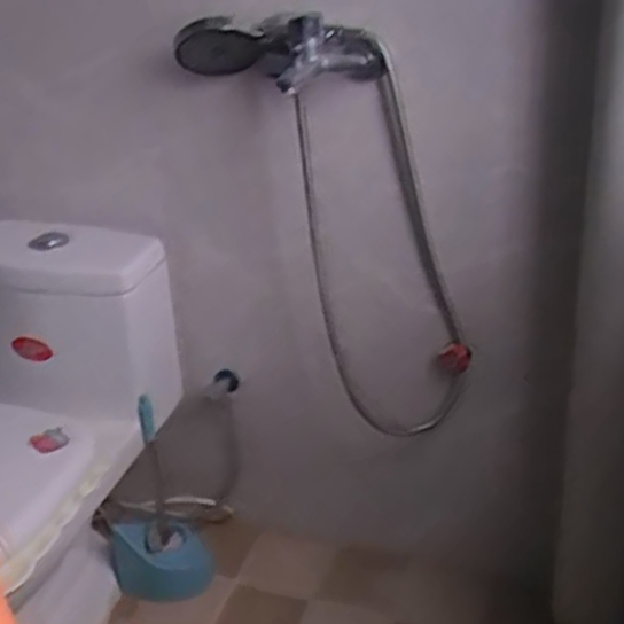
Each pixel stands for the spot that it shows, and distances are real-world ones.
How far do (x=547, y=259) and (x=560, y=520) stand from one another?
503 mm

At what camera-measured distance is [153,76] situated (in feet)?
4.795

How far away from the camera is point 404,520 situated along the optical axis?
1.860 metres

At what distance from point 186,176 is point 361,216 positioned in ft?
1.020

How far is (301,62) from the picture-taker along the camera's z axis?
3.954ft

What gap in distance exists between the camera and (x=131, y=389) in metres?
1.489

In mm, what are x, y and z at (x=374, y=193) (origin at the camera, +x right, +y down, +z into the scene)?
(101, -193, 1391)

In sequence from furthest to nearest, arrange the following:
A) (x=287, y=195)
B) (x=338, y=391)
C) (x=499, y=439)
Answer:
(x=499, y=439) → (x=338, y=391) → (x=287, y=195)

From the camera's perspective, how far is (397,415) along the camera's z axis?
1567 mm

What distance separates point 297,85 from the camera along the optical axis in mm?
1194

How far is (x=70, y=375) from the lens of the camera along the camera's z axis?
4.937 ft

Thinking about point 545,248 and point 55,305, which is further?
point 55,305

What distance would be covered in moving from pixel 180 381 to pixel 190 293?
20.8cm

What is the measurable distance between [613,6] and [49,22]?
101.1 centimetres

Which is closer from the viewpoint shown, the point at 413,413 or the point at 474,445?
the point at 413,413

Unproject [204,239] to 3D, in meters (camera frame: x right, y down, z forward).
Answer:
(-0.190, -0.129, 1.507)

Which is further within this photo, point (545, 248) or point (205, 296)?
point (205, 296)

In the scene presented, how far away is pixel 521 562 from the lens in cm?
163.9

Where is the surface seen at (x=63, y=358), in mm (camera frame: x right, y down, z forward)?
(-440, 82, 1501)

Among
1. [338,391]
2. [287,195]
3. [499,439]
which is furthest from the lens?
[499,439]

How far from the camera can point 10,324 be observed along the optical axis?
59.45 inches

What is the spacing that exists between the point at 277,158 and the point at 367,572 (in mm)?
824

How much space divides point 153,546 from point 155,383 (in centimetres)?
31.1
